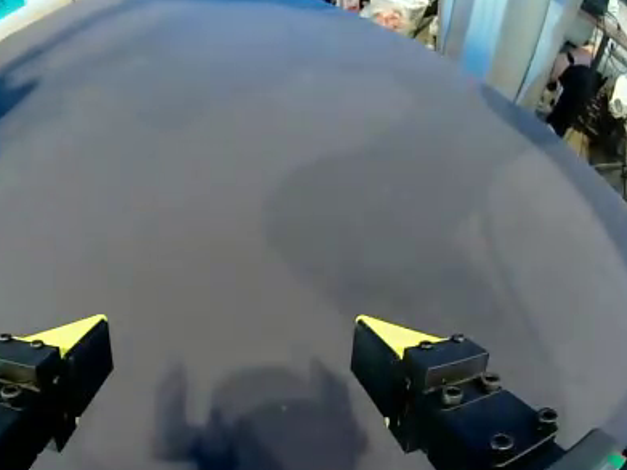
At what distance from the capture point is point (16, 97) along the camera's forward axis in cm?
36.1

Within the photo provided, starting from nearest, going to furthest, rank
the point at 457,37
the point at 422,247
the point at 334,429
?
the point at 334,429 → the point at 422,247 → the point at 457,37

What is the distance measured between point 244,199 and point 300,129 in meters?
0.104

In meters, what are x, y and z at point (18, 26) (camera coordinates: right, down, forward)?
(-1.311, -0.952, 0.884)

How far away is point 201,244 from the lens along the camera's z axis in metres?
0.260

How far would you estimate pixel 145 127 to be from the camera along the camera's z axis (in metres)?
0.328

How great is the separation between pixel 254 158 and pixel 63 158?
0.222 m

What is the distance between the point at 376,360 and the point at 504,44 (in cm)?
77.2

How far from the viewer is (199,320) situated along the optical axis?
228 mm

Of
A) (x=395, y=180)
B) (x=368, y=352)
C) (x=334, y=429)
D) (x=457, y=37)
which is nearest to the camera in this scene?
(x=368, y=352)

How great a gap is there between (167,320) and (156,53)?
40.6 centimetres

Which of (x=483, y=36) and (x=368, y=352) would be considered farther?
(x=483, y=36)

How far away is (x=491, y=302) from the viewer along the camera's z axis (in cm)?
25.1

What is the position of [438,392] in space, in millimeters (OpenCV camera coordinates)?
(31, 37, 70)

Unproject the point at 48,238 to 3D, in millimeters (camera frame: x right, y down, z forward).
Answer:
(-241, 10, 245)

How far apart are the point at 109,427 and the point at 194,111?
325 millimetres

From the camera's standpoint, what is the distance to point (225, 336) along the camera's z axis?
0.224m

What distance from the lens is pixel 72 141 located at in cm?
31.0

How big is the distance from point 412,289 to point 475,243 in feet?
0.260

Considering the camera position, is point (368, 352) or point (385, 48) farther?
point (385, 48)

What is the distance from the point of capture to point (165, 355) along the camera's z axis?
8.31 inches

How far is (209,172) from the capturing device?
0.980 ft

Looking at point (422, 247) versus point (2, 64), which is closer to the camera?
point (422, 247)
